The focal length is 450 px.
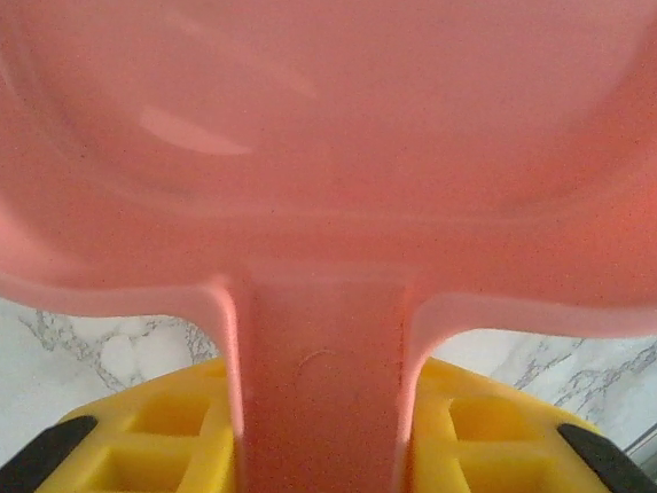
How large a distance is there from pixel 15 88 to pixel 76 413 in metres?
0.063

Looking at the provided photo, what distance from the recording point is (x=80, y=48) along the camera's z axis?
86mm

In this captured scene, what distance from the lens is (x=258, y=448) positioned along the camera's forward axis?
2.57 inches

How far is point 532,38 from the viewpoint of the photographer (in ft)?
0.275

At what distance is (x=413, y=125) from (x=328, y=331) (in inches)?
1.86

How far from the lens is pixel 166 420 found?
0.232ft

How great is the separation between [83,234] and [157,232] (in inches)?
0.51

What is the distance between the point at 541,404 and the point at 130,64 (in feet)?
0.316

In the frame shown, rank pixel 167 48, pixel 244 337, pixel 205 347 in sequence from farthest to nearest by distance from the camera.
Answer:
1. pixel 205 347
2. pixel 167 48
3. pixel 244 337

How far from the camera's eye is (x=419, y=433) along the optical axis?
0.068 meters

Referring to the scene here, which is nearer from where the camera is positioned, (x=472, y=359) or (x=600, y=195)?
(x=600, y=195)

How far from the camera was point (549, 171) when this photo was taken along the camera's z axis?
0.301 feet

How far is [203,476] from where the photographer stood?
0.057 meters

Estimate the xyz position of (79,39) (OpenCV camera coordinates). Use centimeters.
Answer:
(-4.9, -4.1, 8.6)

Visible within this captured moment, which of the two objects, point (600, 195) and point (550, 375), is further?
point (550, 375)

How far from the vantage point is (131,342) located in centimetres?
12.9

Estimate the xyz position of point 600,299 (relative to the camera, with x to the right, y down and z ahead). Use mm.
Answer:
(40, 8, 67)

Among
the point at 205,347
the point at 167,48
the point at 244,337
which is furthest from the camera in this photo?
the point at 205,347

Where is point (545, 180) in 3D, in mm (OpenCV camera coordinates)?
(45, -14, 92)

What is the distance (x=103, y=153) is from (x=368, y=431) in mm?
75

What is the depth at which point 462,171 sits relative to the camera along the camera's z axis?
9.3 cm

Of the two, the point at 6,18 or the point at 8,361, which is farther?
the point at 8,361

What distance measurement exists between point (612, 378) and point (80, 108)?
15.8 cm
